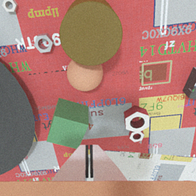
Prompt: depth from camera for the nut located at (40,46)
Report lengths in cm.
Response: Depth: 24.5 cm.

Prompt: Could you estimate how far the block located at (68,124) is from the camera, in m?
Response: Approximately 0.258 m.

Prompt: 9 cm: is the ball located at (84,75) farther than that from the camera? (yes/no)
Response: Yes.

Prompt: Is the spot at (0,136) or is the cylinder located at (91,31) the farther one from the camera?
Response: The spot at (0,136) sits farther back.

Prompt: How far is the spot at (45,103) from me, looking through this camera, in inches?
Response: The camera is 11.5 in from the spot at (45,103).

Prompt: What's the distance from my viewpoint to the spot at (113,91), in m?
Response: Maybe 0.287 m.

